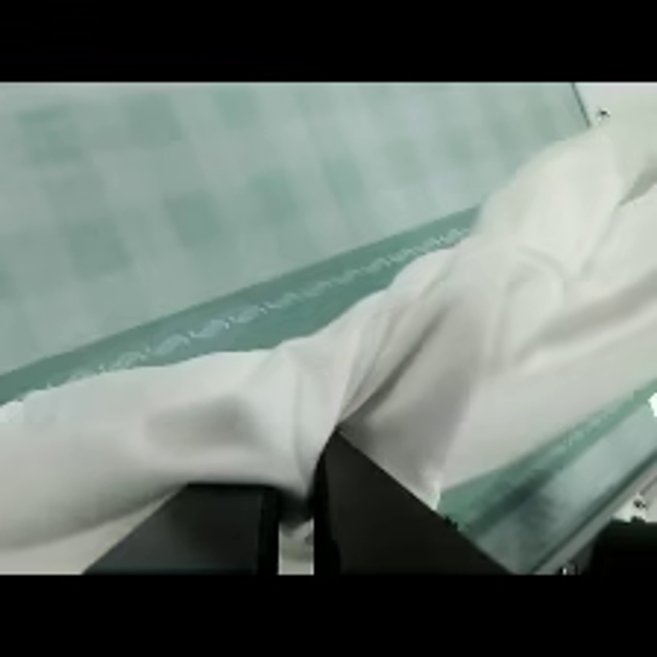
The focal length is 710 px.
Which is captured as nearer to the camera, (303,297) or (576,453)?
(303,297)

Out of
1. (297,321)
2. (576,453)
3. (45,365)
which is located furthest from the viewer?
(576,453)

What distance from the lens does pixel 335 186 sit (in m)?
0.598

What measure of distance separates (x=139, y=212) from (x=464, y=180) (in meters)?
0.344

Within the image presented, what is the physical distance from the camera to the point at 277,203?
562mm

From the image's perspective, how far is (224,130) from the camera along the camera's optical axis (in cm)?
54.7

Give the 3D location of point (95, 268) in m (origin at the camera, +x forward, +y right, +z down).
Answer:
(0.469, -0.140, -0.048)

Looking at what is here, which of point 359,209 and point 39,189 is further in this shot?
point 359,209

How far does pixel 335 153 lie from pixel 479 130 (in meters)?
0.198

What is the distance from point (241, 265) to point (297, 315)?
2.32 inches

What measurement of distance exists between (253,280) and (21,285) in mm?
169

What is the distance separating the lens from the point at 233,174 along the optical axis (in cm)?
54.3

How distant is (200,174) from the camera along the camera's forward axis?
527 millimetres

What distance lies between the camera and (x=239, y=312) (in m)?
0.524

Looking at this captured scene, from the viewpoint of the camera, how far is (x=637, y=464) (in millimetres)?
761

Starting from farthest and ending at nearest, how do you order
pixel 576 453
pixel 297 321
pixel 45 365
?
pixel 576 453 → pixel 297 321 → pixel 45 365

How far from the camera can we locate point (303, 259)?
1.859ft

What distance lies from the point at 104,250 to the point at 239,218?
11.2cm

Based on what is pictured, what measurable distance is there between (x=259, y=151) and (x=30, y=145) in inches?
6.91

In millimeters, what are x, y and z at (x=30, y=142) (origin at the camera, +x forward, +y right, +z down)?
(465, -182, -131)

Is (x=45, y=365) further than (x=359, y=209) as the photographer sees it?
No

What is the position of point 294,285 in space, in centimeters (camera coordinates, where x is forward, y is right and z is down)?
(55.7, -0.9, -4.3)

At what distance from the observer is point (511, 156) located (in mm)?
740
